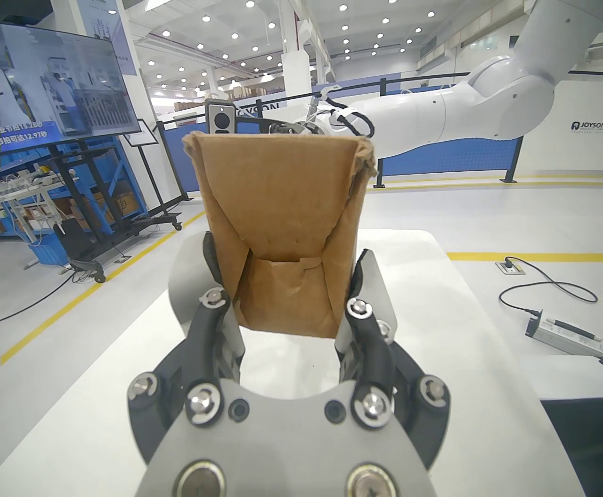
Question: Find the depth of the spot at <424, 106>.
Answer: 0.29 metres

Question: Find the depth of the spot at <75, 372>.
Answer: 1.02 metres

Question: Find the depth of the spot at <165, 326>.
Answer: 0.39 metres

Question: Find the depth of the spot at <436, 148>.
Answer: 2.48 metres

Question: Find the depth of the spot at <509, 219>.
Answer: 1.70 metres

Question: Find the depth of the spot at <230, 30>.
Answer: 4.09 metres

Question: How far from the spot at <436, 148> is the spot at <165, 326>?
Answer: 3.12 metres

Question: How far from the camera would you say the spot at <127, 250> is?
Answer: 2.20 metres

